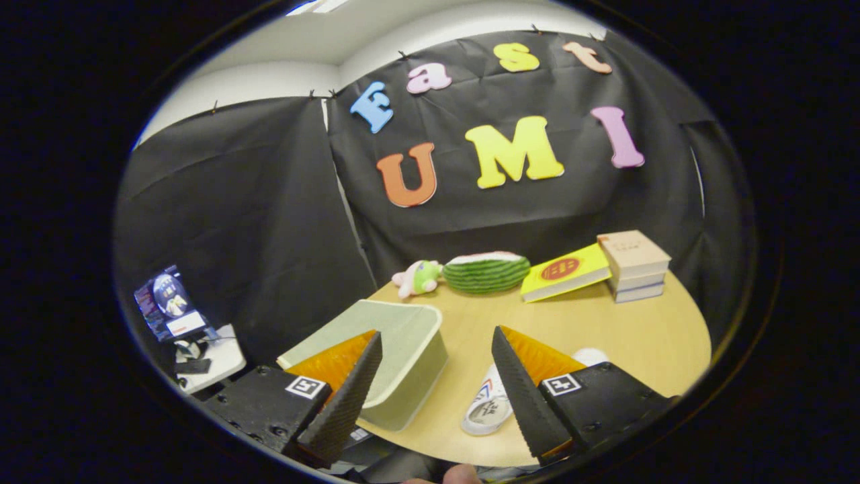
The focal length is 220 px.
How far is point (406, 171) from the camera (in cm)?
102.5
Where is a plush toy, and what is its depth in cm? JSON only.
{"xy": [418, 276], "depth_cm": 79.3}
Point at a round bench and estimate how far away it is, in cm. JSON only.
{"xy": [605, 322], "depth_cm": 38.7}
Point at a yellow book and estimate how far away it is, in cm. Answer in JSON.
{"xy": [564, 273], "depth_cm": 56.8}
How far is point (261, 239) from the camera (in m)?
0.854
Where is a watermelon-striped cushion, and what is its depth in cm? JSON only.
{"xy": [486, 271], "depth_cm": 66.6}
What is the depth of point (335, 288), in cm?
111.0
